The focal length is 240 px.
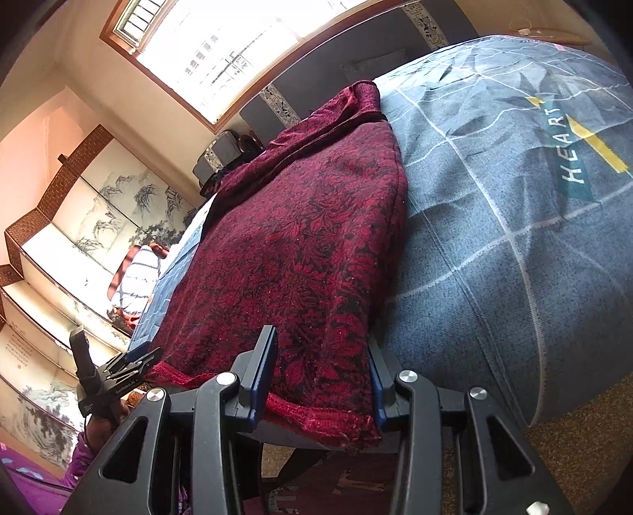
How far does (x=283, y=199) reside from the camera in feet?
0.871

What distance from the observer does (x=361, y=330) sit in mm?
94

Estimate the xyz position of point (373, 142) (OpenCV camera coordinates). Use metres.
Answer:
(0.058, -0.126, 0.213)

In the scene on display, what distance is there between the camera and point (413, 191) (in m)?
0.156

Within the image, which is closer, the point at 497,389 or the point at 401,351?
the point at 497,389

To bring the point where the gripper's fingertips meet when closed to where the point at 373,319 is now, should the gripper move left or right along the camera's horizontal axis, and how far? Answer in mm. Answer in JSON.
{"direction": "right", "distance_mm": 29}

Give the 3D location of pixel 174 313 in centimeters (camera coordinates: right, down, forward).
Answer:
(-22.6, 7.1, 34.0)

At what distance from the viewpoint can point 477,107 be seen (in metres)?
0.160

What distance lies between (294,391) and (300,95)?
1553mm

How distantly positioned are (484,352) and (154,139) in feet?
8.608

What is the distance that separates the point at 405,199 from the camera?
5.50 inches

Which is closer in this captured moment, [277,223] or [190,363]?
[190,363]

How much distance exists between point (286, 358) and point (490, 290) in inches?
4.28

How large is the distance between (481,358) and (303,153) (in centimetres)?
33.8

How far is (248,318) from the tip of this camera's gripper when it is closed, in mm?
69

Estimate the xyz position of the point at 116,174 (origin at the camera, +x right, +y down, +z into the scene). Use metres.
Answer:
(-1.842, -0.880, 1.564)

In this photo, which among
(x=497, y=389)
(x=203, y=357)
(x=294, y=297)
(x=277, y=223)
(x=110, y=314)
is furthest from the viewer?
(x=110, y=314)

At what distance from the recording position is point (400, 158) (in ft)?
0.602

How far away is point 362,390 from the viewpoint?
0.079 m

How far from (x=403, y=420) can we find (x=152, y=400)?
0.264ft

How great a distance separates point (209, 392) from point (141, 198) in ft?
7.980

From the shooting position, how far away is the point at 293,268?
0.169 m

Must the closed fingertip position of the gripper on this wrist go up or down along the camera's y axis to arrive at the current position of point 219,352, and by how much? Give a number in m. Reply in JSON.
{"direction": "down", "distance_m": 0.029}

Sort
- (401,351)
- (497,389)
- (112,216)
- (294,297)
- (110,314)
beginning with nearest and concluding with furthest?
(497,389)
(401,351)
(294,297)
(110,314)
(112,216)

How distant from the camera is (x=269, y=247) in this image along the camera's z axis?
20.8 cm

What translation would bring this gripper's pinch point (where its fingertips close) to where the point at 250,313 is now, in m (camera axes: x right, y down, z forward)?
(-0.050, -0.003, 0.048)
